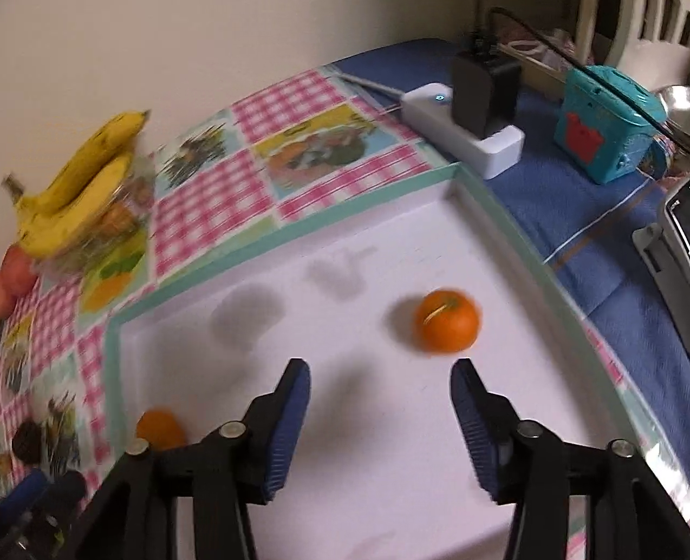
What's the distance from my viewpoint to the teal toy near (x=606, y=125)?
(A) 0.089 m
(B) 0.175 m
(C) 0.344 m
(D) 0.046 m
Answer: (B)
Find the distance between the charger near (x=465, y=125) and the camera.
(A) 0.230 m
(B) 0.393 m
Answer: (A)
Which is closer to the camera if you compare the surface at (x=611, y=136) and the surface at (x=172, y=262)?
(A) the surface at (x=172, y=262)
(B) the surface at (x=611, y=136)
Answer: (B)
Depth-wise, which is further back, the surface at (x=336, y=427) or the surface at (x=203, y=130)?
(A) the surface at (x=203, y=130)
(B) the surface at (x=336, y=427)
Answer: (A)
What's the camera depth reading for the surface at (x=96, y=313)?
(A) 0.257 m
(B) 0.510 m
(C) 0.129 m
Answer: (A)
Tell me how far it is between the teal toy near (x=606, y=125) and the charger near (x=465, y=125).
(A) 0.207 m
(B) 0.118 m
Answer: (B)
